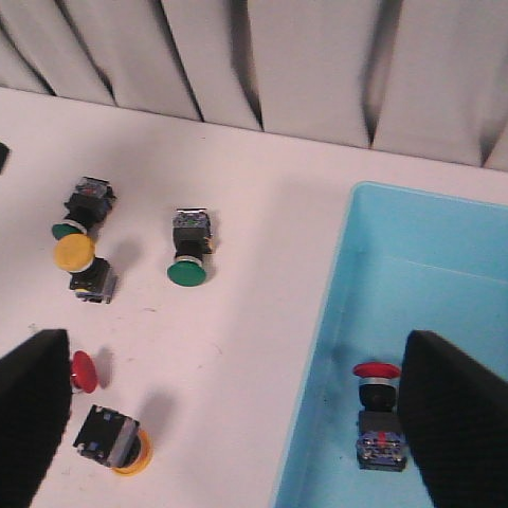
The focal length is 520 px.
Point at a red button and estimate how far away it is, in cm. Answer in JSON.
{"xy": [85, 378], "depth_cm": 45.4}
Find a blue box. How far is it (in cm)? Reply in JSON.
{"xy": [479, 274], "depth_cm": 48.8}
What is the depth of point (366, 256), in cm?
51.6
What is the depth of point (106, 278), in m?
0.517
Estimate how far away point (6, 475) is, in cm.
8.7
